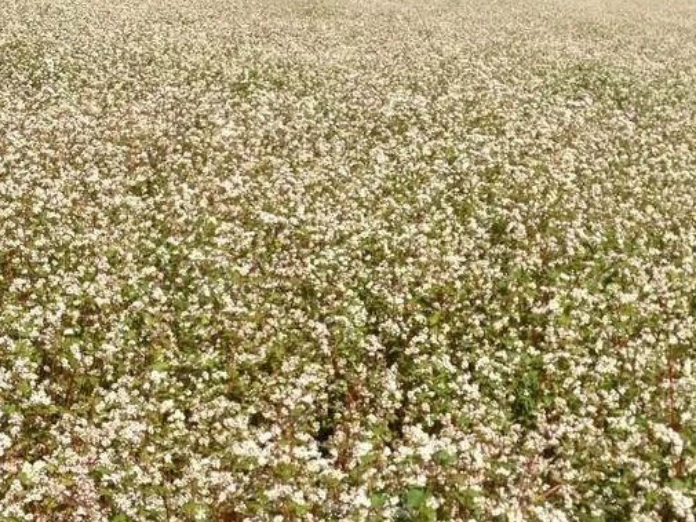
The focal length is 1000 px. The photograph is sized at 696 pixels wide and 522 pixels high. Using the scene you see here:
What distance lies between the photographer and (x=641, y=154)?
12.3 meters

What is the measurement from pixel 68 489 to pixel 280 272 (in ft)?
10.7

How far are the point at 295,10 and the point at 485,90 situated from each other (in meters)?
15.5

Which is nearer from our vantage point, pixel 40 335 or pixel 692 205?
pixel 40 335

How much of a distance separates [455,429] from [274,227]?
392cm

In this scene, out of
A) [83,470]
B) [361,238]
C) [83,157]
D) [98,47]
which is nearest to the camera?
[83,470]

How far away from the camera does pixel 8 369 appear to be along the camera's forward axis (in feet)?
23.7

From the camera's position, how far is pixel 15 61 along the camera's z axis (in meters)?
17.9

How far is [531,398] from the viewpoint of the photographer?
6.79 metres

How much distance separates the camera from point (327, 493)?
5347mm

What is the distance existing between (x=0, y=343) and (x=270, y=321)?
1.86m

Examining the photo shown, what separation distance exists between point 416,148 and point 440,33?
13.7 m

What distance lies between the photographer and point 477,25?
28.2 meters

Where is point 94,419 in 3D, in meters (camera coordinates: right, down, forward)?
(-1.57, 1.00, 6.60)

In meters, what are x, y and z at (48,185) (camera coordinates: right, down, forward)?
(-2.92, -0.75, 10.52)

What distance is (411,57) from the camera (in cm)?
2013

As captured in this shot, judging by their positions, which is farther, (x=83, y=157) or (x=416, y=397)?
(x=83, y=157)

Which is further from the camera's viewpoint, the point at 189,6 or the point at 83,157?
the point at 189,6

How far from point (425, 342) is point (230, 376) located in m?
1.45

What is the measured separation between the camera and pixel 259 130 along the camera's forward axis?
43.3ft

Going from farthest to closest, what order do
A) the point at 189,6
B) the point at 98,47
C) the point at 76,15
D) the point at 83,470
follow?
the point at 189,6 → the point at 76,15 → the point at 98,47 → the point at 83,470

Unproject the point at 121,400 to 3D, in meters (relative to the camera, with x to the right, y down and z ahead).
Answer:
(-1.42, 0.89, 6.68)

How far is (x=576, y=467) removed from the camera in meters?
5.83
